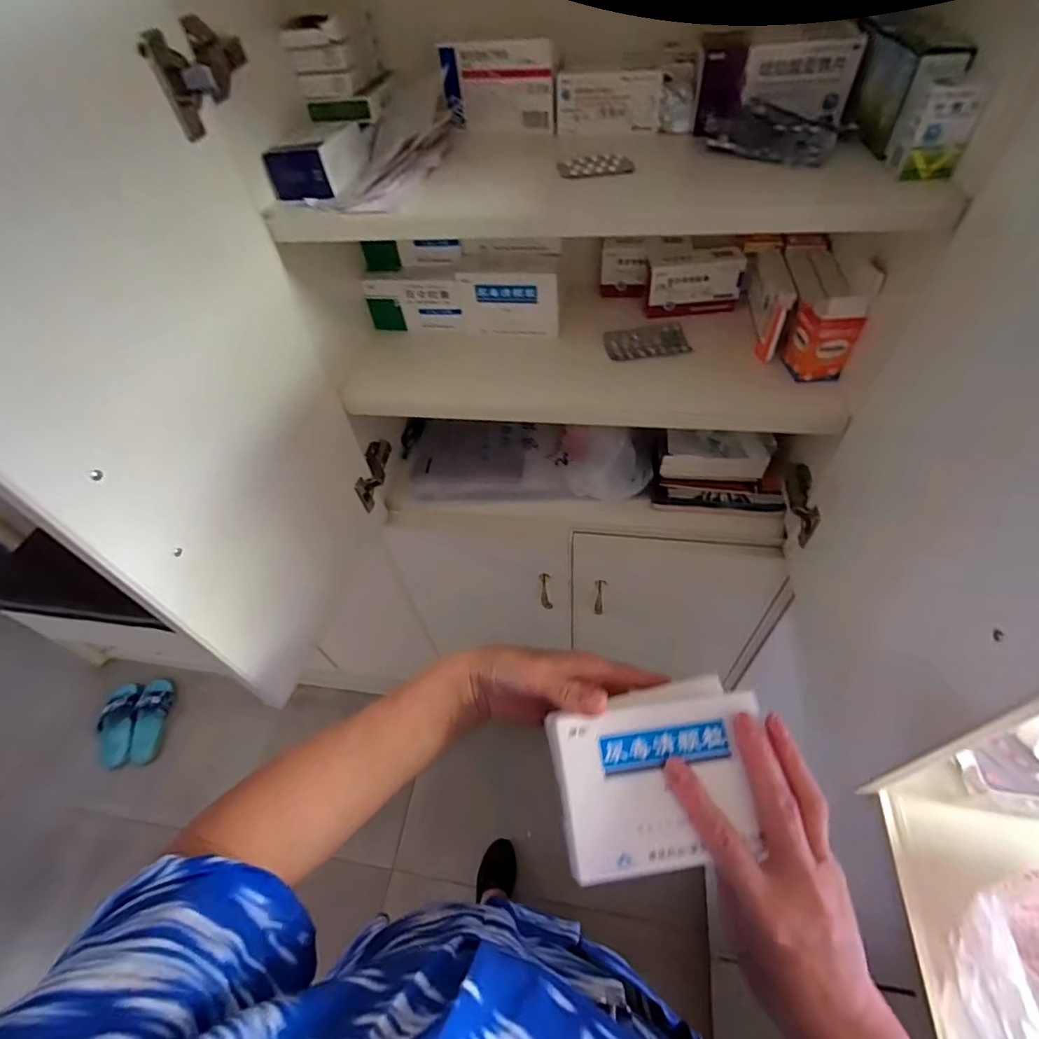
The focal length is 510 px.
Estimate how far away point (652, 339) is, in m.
0.67
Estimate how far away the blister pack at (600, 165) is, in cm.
49.8
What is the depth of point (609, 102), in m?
0.54
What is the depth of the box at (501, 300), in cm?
67.6
